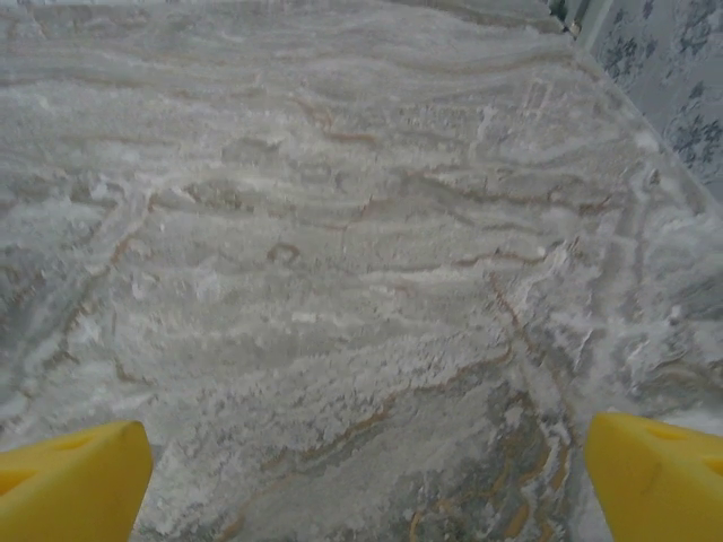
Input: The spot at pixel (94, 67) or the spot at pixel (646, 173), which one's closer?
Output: the spot at pixel (646, 173)
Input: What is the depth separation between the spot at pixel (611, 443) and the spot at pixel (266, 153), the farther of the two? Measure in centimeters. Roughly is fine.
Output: 16 cm
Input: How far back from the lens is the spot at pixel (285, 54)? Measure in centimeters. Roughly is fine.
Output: 30 cm
